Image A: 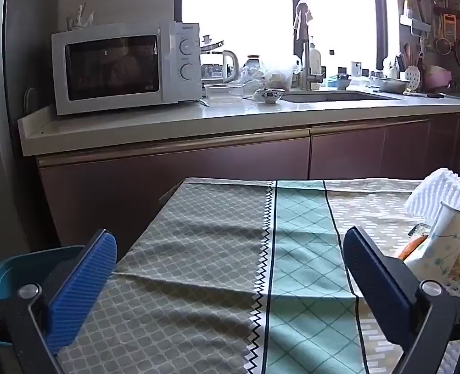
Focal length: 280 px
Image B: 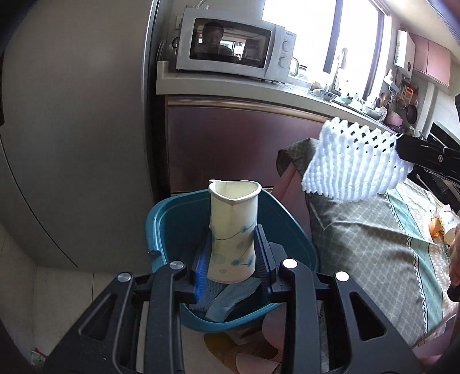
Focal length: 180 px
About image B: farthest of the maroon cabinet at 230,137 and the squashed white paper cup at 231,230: The maroon cabinet.
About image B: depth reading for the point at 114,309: 4.5 cm.
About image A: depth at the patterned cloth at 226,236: 34.3 cm.
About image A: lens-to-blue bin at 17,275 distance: 36.1 cm.
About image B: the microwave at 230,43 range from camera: 47.6 cm.
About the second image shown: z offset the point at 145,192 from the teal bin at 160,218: 21.6 cm.
